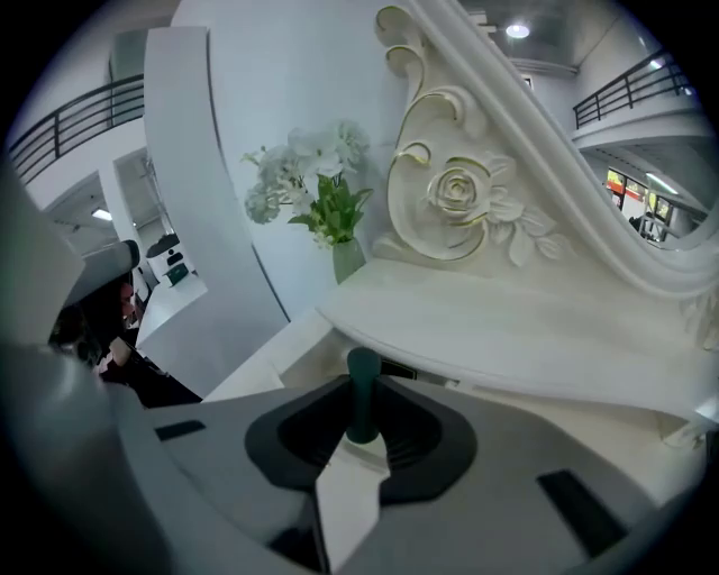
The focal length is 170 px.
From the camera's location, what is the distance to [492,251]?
0.516 ft

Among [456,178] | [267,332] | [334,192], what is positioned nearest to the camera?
[456,178]

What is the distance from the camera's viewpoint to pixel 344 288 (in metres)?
0.208

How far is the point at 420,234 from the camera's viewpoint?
7.76 inches

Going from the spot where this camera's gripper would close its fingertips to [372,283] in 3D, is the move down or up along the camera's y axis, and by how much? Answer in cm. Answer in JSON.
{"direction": "up", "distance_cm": 6.2}

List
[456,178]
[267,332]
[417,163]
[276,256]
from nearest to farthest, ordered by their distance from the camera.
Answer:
[456,178] < [417,163] < [276,256] < [267,332]

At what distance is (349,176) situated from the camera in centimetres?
24.0

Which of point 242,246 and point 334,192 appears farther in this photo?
point 242,246

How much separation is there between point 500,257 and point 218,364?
38.24 inches

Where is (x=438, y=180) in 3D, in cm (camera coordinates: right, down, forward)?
(7.4, -10.6, 13.8)

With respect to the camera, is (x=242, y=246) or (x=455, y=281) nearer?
(x=455, y=281)

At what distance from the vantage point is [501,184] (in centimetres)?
11.8

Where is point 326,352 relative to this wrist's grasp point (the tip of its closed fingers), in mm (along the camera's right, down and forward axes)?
(-34, 19, 83)

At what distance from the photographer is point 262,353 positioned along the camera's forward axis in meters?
0.252

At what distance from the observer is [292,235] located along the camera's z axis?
433 mm

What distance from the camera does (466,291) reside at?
16.9 centimetres

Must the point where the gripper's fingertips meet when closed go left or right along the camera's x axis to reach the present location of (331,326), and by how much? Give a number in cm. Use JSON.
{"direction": "left", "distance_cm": 2.8}

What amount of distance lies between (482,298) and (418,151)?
16.8 cm

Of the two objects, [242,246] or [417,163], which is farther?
[242,246]

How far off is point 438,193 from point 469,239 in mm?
60

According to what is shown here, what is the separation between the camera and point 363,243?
0.281m

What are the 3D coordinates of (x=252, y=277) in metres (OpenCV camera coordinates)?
(-0.468, -0.055, 0.650)

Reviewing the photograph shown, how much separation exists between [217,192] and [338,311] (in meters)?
0.676

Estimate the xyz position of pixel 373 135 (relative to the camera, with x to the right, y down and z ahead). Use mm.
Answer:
(17, -223, 193)

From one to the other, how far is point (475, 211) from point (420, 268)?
0.100 m

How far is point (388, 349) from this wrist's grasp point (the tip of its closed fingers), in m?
0.037

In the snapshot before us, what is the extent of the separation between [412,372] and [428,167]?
220mm
